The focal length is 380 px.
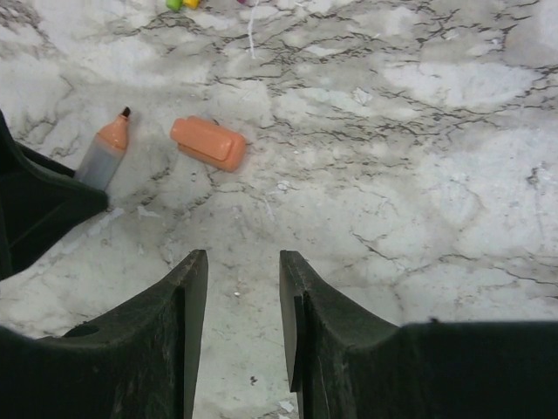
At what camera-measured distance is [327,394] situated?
0.061 metres

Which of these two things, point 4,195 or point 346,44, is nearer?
point 4,195

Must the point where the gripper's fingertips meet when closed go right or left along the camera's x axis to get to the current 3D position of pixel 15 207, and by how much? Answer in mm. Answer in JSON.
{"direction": "left", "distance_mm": 122}

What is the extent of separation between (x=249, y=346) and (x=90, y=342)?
0.616 ft

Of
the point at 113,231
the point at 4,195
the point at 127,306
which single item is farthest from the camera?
the point at 113,231

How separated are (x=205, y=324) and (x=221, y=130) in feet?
0.406

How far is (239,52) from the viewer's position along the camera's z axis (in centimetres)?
23.9

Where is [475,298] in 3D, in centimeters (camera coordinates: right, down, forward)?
(10.5, 4.7, 20.6)

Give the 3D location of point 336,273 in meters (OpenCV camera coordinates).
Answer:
(0.034, 0.038, 0.223)

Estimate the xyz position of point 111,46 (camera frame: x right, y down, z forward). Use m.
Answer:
(-0.119, -0.116, 0.262)

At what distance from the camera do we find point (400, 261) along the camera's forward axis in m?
0.215

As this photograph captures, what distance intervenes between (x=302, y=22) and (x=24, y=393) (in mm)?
237

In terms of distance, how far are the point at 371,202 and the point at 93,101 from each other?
206 mm

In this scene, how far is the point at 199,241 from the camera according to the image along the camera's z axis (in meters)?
0.245

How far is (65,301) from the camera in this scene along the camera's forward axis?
27.0 centimetres

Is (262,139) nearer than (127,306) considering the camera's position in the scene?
No

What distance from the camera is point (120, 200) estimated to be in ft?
0.851

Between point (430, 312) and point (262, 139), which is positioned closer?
point (430, 312)

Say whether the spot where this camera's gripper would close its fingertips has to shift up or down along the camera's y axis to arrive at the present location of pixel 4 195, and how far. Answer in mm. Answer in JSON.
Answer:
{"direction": "up", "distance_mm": 26}

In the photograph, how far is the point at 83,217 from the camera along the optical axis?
242 mm

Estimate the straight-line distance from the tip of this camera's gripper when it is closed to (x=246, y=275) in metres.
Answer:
0.091

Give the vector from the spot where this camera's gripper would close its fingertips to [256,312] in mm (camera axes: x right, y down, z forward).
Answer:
(0, 45, 86)

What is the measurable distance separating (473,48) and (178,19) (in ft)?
0.597

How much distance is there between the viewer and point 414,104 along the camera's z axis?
0.214m

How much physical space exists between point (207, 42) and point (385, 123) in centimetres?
12.6

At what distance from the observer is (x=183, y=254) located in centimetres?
24.7

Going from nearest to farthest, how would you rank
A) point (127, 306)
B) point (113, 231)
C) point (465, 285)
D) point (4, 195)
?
point (127, 306), point (4, 195), point (465, 285), point (113, 231)
